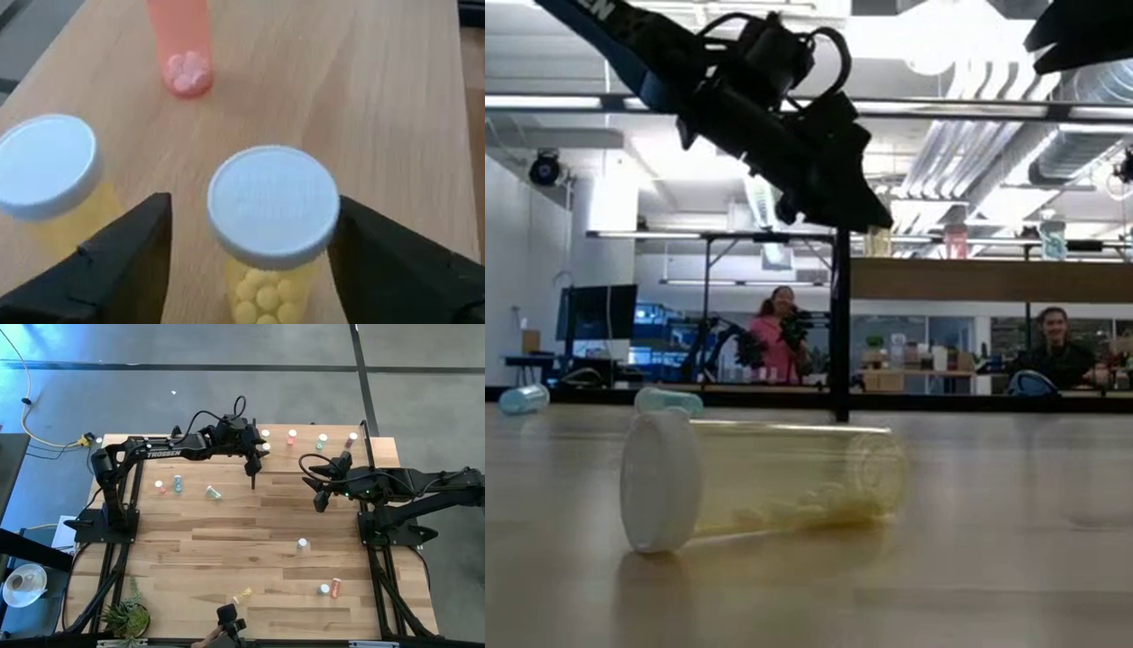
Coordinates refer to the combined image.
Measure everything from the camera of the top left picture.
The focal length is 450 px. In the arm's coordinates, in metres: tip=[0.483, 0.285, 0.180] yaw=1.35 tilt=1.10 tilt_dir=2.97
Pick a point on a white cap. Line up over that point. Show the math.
White cap: at (272, 203)
Spot straight below the gripper: (258, 216)
Gap right in the picture ≈ 0.002 m
Gap up in the picture ≈ -0.010 m, after correcting for the viewing angle (in raw pixels, the point is above the landing spot)
Picture right, in the arm's axes = (cos(yaw), sin(yaw)) = (cos(1.35), sin(1.35)) = (0.219, 0.976)
Picture up, in the arm's axes = (-sin(yaw), cos(yaw)) = (-0.976, 0.219)
Move = gap right · picture right + gap up · picture up = 0.002 · (0.219, 0.976) + (-0.010) · (-0.976, 0.219) = (0.010, 0.000) m
Goal = tip + move = (0.483, 0.285) + (0.010, 0.000) = (0.493, 0.285) m
Length of the move = √(0.010² + 0.000²) = 0.010 m
Lined up before the move (within 0.02 m)? 0.010 < 0.02, so yes
